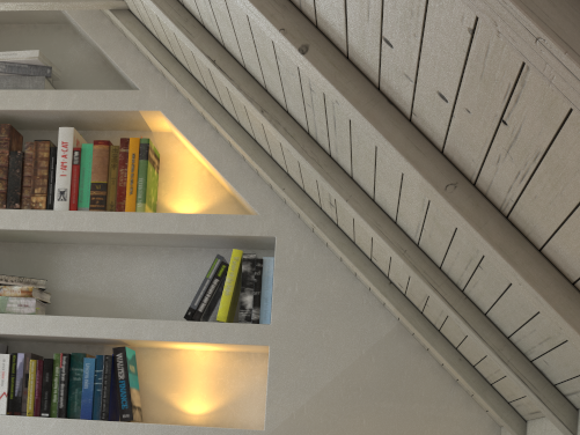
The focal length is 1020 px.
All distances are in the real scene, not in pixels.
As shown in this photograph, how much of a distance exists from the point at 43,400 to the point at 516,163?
2257 millimetres

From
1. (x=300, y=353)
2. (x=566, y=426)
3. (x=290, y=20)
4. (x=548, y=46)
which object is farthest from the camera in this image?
(x=300, y=353)

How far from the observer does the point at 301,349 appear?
10.1 feet

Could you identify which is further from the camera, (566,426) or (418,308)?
(418,308)

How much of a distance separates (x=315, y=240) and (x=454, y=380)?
0.59 m

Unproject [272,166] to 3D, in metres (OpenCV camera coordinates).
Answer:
(-0.05, -0.13, 2.70)

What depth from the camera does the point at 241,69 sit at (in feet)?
6.97

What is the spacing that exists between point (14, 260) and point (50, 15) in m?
0.81

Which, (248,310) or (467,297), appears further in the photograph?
(248,310)

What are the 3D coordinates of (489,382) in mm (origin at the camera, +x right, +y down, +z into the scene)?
(491, 404, 2532)

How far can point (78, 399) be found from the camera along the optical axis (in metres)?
3.13

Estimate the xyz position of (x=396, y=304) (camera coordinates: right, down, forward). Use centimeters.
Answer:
(27, 22, 260)

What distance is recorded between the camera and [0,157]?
331 centimetres

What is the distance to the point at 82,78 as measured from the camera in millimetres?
3536

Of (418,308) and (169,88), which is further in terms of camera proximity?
(169,88)

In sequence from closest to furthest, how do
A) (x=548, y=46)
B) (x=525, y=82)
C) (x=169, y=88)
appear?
(x=548, y=46), (x=525, y=82), (x=169, y=88)

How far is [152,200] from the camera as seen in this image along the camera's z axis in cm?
334

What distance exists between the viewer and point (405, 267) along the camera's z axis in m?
2.04

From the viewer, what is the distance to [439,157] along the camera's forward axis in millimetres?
1432

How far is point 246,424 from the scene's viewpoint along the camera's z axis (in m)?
3.23

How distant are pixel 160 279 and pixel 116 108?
553 millimetres

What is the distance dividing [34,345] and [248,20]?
1.88 m

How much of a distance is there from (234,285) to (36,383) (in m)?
0.70
